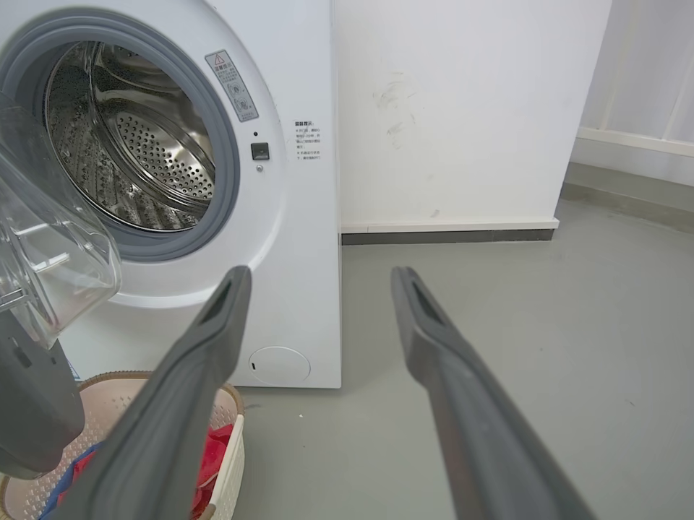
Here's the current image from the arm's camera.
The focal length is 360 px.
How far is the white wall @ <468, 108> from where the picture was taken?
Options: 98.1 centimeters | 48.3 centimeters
98.1 centimeters
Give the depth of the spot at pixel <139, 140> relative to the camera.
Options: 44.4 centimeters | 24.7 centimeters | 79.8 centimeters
79.8 centimeters
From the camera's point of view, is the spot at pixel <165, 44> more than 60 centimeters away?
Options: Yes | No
No
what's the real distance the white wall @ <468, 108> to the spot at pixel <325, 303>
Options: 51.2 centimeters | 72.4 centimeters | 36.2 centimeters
72.4 centimeters
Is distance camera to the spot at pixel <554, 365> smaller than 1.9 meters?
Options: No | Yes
Yes
